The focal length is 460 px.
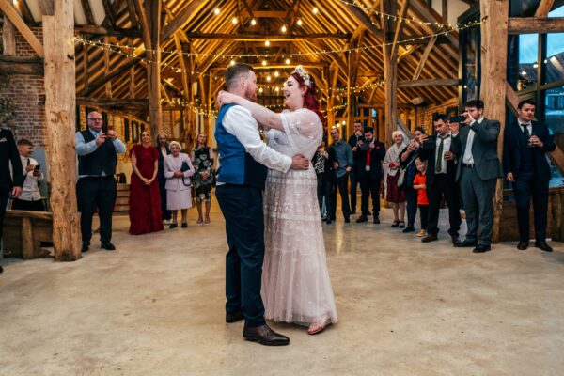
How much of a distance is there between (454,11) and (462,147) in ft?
19.4

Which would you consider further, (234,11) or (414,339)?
(234,11)

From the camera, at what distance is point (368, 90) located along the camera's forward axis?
18.8 m

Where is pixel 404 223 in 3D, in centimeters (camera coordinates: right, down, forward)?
(172, 49, 651)

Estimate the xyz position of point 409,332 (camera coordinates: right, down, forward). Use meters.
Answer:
(0.68, 0.77, 2.49)

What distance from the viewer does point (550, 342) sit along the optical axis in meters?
2.32

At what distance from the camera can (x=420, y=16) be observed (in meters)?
10.2

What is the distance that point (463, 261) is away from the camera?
4172 mm

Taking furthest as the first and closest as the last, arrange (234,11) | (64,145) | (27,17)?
(234,11), (27,17), (64,145)

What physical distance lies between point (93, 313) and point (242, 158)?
57.4 inches

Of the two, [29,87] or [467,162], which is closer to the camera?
[467,162]

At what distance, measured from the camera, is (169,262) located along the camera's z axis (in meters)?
4.35

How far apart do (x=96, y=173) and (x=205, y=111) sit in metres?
13.2

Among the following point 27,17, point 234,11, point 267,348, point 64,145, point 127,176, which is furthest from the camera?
point 234,11

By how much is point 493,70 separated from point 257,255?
3.64 meters

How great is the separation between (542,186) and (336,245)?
2.12 m

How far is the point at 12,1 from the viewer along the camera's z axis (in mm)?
8398

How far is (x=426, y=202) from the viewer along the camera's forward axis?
5.52 meters

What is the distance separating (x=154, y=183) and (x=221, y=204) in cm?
397

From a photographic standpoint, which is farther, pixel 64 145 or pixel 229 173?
pixel 64 145

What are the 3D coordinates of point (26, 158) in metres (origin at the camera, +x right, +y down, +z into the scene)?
(-2.86, -0.33, 5.20)

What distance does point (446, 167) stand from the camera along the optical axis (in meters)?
5.02

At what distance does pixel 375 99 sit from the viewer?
1931 cm
